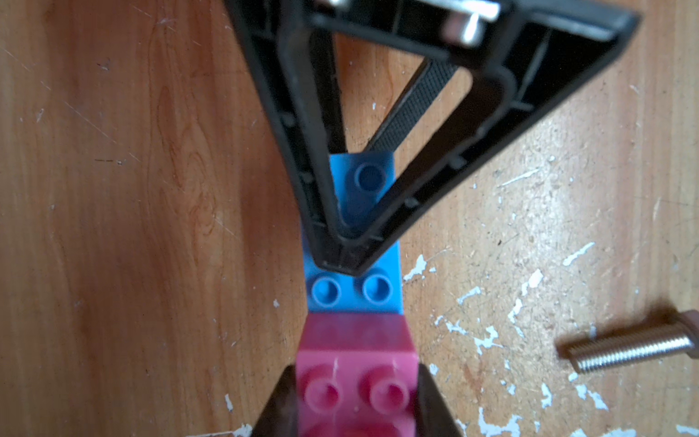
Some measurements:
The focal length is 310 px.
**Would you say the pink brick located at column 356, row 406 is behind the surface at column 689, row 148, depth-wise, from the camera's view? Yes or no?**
no

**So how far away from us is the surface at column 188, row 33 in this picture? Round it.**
That's 17 centimetres.

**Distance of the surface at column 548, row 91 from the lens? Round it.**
5 centimetres.

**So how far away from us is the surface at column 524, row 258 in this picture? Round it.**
It's roughly 17 centimetres from the lens.

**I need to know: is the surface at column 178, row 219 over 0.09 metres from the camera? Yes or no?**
yes

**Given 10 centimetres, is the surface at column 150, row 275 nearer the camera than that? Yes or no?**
no

